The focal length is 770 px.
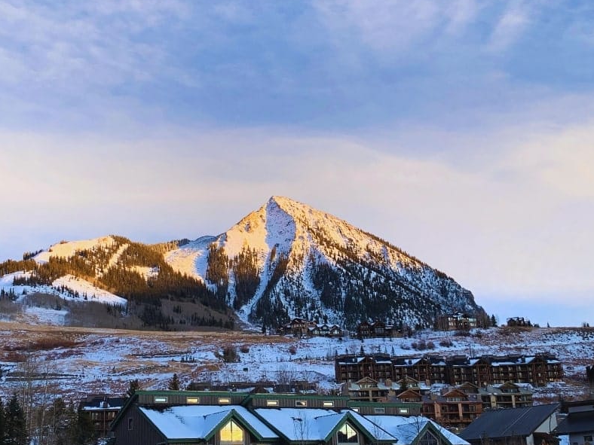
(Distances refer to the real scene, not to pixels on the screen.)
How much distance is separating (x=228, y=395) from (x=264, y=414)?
11.2 ft

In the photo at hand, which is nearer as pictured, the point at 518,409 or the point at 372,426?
the point at 372,426

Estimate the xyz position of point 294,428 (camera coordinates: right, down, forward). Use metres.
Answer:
(-0.18, 12.96, 48.45)

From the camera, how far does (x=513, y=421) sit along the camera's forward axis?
227 feet

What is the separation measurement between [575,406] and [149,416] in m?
43.8

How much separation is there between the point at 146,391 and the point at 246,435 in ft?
24.3

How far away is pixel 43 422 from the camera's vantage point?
64.5m

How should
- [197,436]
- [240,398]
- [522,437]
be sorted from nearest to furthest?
[197,436], [240,398], [522,437]

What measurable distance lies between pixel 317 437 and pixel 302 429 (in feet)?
3.55

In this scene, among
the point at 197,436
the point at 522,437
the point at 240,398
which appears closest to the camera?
the point at 197,436

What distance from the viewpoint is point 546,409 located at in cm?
6875

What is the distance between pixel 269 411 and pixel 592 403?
34443 mm

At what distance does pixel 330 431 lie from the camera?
1894 inches

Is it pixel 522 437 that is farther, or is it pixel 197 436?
pixel 522 437

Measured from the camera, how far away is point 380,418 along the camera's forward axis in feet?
180

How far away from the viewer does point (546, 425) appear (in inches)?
2704

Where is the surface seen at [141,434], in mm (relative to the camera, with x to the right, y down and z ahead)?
(-9568, 13072, 47079)

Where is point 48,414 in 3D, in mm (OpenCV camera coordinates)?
(-25047, 19404, 76864)

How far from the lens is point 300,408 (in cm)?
5323

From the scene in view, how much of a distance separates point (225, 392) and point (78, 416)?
81.2 feet

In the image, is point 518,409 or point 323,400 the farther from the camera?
point 518,409

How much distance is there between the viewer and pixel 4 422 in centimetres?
6066

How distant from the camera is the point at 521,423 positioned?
223 feet
